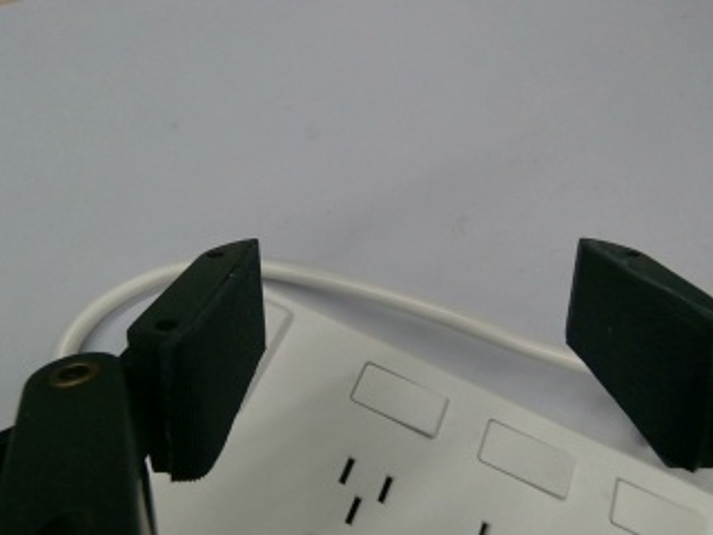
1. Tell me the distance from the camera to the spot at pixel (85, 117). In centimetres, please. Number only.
23
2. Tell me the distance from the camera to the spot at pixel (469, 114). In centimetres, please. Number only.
24
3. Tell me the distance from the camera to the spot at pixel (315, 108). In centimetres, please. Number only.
24
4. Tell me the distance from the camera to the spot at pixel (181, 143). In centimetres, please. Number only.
23
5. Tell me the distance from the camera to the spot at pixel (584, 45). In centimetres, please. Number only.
27
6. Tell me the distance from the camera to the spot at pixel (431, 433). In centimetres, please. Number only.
15
